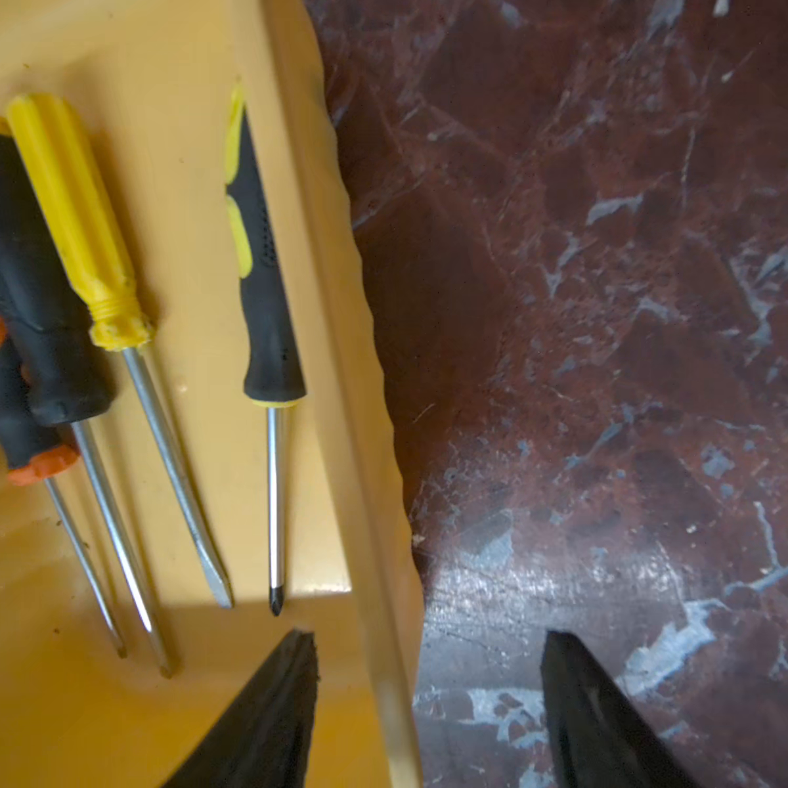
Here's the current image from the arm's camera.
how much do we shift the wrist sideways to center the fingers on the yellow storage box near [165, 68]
left 3.2 inches
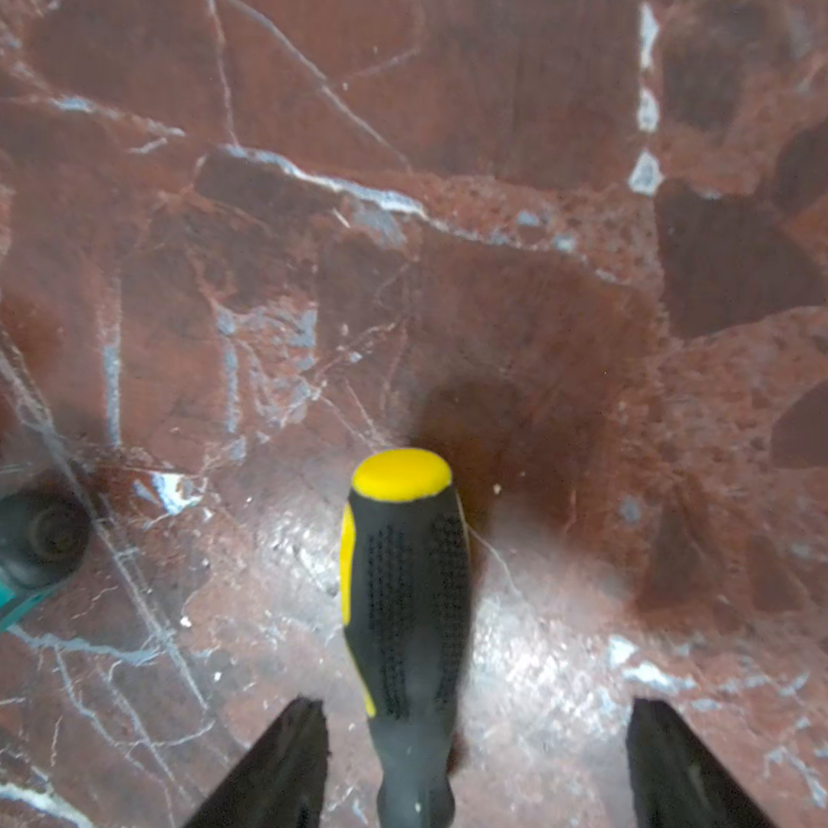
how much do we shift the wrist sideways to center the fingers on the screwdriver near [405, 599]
left 0.5 inches
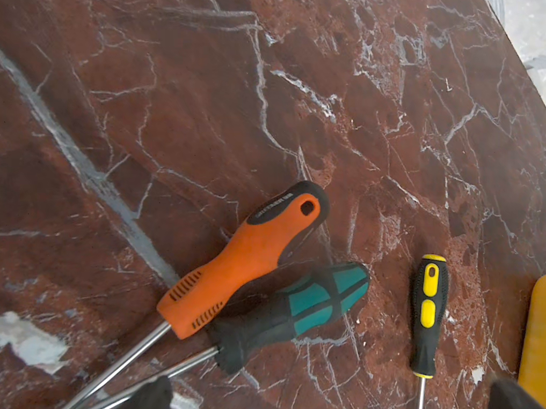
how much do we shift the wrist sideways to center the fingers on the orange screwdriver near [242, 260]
left 1.6 inches
